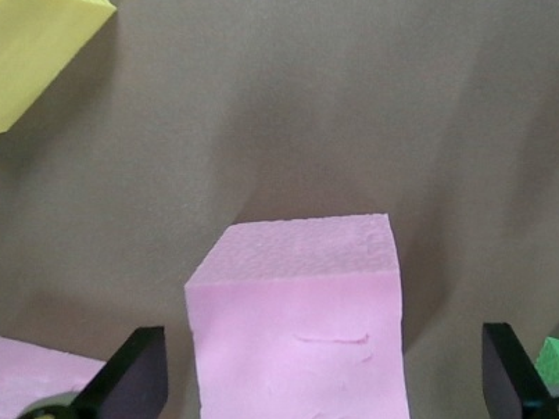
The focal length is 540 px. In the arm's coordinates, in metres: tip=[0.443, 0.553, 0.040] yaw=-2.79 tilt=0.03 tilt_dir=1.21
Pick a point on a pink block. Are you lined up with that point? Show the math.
Pink block: pixel (293, 301)
Spot straight below the gripper: (324, 333)
Error right in the picture ≈ -0.007 m
Error up in the picture ≈ 0.019 m
Picture right, in the arm's axes = (cos(yaw), sin(yaw)) = (cos(-2.79), sin(-2.79)) = (-0.939, -0.344)
Picture up, in the arm's axes = (-sin(yaw), cos(yaw)) = (0.344, -0.939)
Move = error right * picture right + error up * picture up = -0.007 * (-0.939, -0.344) + 0.019 * (0.344, -0.939) = (0.013, -0.015) m
New position = tip + move = (0.443, 0.553) + (0.013, -0.015) = (0.456, 0.538) m
Length of the move = sqrt(0.013^2 + (-0.015)^2) = 0.01985 m
Lined up (within 0.02 m)? 0.01985 < 0.02, so yes
